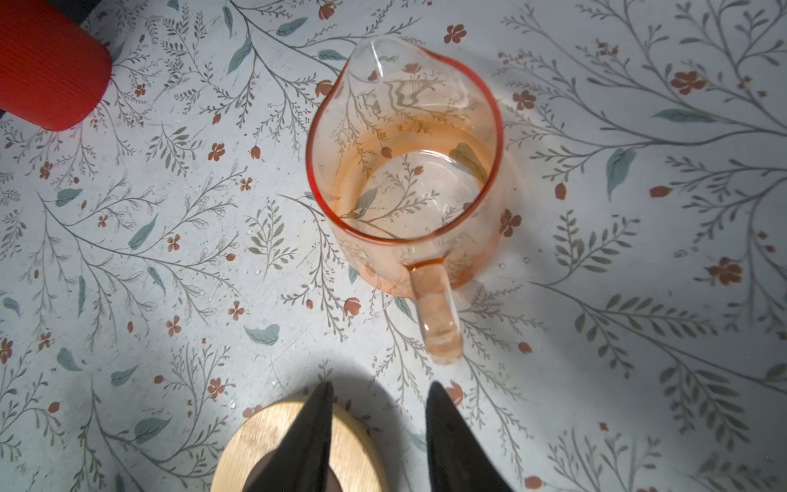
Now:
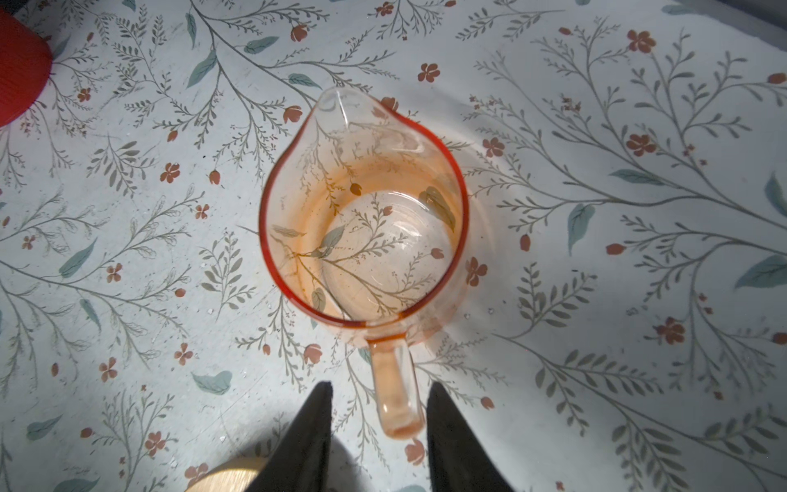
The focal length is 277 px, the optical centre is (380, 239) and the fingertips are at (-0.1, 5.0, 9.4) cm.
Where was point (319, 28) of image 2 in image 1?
[345, 4]
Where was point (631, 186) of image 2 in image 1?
[677, 126]
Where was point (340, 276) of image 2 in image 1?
[374, 234]
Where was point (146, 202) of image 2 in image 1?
[197, 179]
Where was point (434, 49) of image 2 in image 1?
[460, 10]
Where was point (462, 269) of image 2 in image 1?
[496, 220]
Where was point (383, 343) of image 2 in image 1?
[424, 267]
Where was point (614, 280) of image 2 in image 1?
[659, 223]
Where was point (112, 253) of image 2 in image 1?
[171, 226]
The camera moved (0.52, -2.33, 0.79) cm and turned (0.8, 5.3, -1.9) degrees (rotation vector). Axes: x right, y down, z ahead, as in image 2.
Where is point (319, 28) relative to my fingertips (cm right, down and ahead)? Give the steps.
In image 1: (345, 4)
Lens distortion: small, but non-square pixels can throw off triangulation
Depth by eye ~ 23.2 cm
Right of the camera ~ -5.1 cm
Down from the camera ~ -16.7 cm
From the fingertips = (right, down, depth) - fingertips = (-5.1, -16.7, 23.2) - (-0.1, 5.0, 9.4) = (-5.0, -21.7, 13.8) cm
Between the fingers? no
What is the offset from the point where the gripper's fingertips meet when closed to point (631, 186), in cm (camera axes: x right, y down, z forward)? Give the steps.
In image 1: (677, 126)
Lens distortion: small, but non-square pixels can throw off triangulation
Depth by eye ~ 17.1 cm
Right of the camera ~ 15.6 cm
Down from the camera ~ -3.1 cm
From the fingertips = (right, down, depth) - fingertips = (15.6, -3.1, 17.1) - (-0.1, 5.0, 9.4) = (15.7, -8.1, 7.7) cm
Between the fingers? no
